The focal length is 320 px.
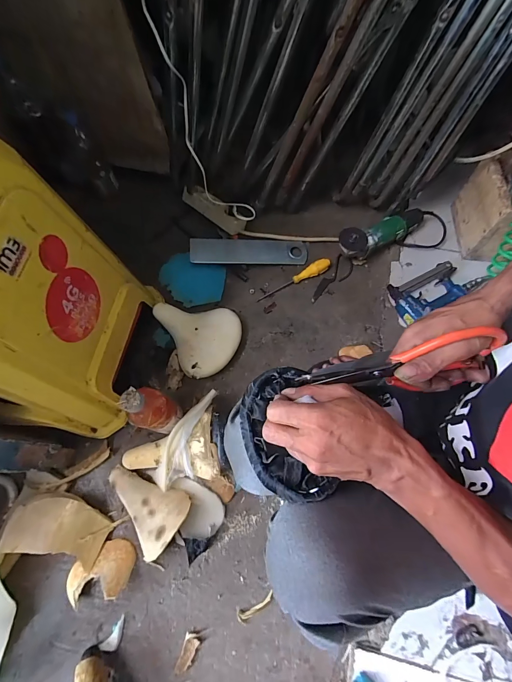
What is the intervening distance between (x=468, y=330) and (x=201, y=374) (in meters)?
0.529

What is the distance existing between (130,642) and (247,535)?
0.851ft

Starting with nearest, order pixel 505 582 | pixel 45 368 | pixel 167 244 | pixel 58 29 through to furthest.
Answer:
pixel 505 582 → pixel 45 368 → pixel 58 29 → pixel 167 244

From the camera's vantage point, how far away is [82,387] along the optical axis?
55.1 centimetres

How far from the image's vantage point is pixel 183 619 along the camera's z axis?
56.3 cm

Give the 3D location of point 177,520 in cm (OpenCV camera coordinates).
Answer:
(-14.3, 32.8, 57.5)

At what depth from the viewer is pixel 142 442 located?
0.667 metres

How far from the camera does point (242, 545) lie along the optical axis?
1.993ft

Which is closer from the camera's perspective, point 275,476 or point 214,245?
point 275,476

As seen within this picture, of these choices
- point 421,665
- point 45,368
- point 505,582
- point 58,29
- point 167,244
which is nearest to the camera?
point 505,582

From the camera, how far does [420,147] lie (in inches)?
28.93

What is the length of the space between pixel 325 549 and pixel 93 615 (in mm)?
551

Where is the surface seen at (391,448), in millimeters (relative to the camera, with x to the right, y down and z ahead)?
(122, 97, 283)

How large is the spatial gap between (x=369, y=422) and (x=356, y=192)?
0.756 metres

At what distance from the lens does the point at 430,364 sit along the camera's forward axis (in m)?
0.304

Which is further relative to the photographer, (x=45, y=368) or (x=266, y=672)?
(x=266, y=672)

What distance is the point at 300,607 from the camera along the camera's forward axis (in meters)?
0.279

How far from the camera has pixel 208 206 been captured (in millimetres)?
857

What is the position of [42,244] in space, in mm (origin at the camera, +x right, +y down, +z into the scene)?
(-296, -134, 438)

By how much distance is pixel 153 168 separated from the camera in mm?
898

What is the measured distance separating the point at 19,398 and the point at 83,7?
2.287 ft

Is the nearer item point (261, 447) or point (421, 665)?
point (261, 447)
